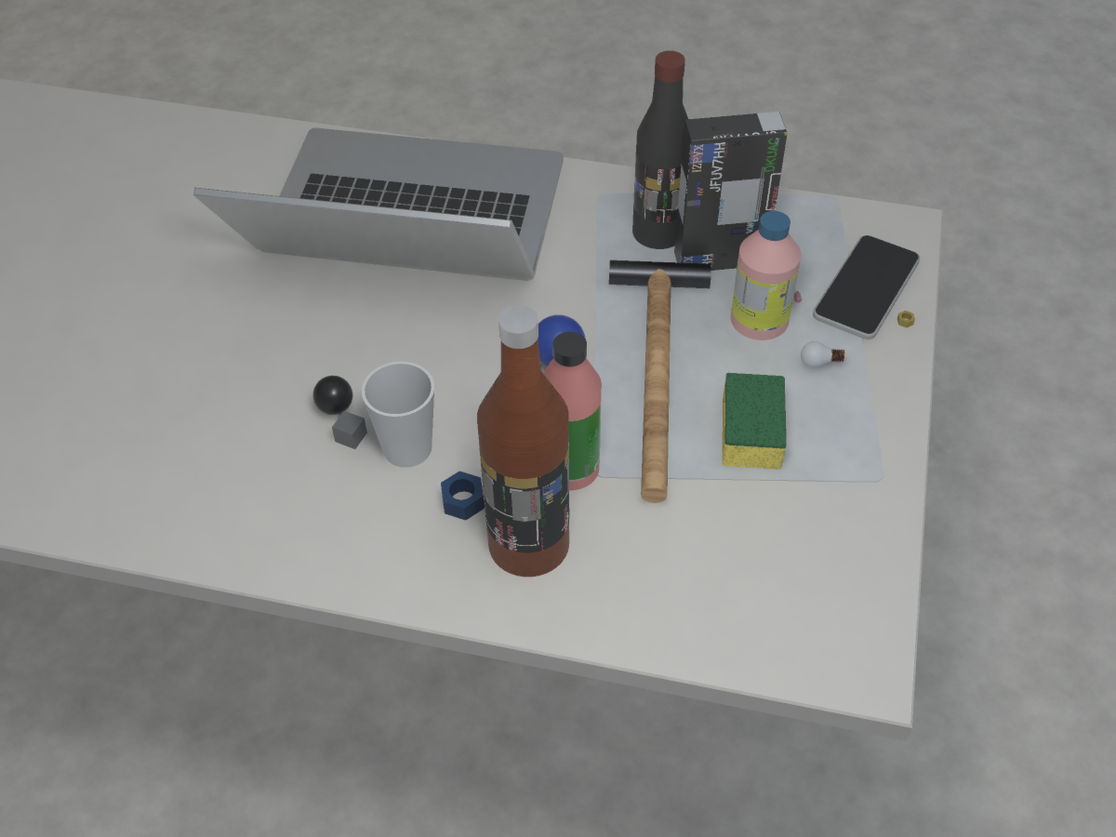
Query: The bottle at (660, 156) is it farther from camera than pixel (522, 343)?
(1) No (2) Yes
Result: (2)
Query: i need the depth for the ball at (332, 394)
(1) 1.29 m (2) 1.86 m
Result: (1)
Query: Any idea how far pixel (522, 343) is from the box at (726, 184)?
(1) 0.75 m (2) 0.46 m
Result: (2)
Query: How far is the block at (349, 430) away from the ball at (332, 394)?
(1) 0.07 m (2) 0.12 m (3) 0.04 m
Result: (3)
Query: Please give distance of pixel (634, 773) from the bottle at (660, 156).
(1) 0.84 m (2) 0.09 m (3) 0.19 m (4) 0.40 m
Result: (1)
